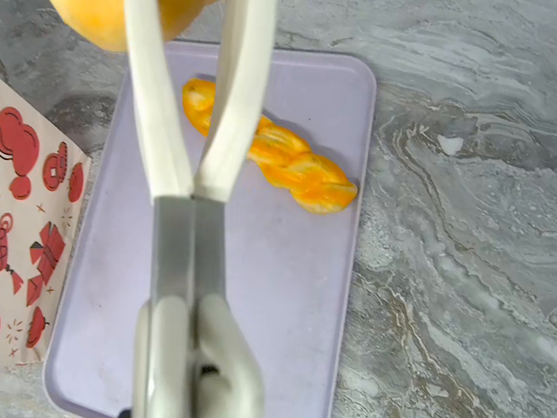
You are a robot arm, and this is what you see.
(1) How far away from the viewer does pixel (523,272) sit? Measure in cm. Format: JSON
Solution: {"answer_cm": 41.5}
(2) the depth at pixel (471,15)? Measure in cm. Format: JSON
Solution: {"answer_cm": 47.5}
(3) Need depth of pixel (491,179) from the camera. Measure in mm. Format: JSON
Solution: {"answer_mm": 435}
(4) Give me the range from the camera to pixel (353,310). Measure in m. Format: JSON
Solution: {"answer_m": 0.409}
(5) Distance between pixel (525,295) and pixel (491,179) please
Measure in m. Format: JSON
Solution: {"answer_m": 0.096}
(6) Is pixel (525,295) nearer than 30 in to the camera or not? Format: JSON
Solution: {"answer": true}
